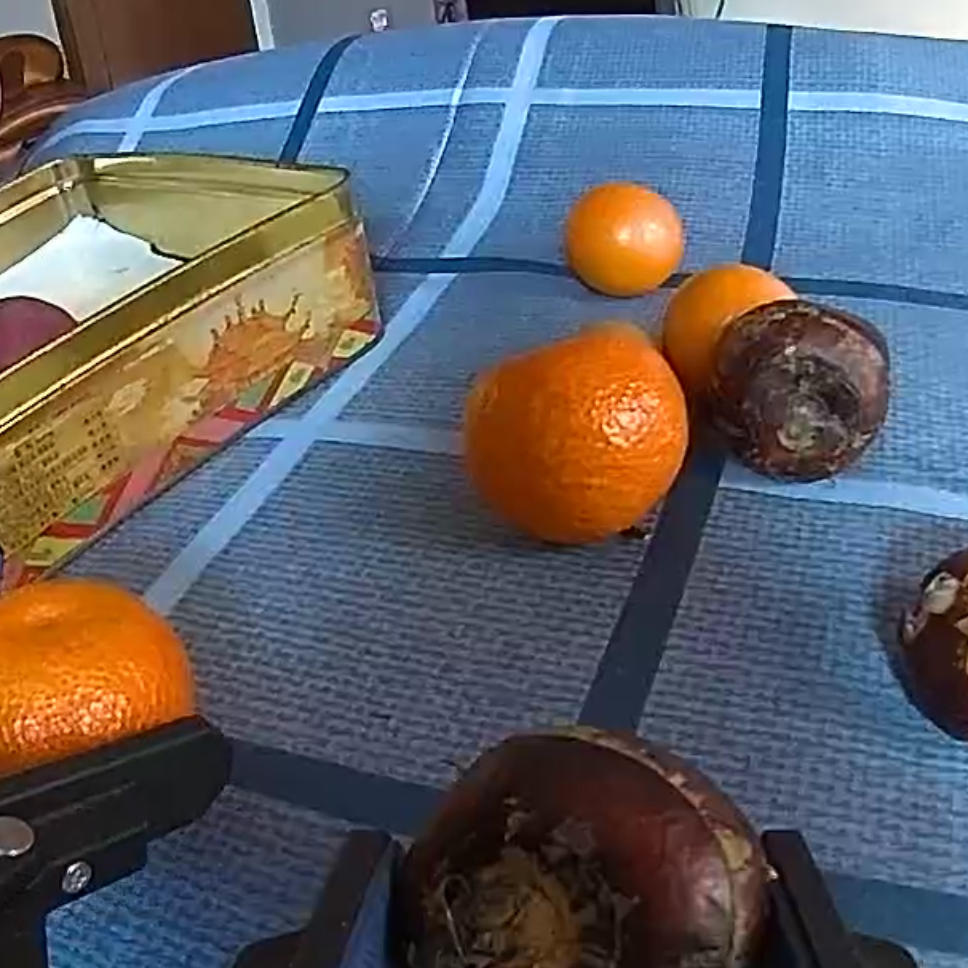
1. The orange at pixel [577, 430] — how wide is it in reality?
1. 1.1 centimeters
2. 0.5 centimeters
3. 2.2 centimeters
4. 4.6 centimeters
4. 4.6 centimeters
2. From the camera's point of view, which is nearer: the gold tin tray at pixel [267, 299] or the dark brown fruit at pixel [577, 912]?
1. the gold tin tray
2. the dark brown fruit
2. the dark brown fruit
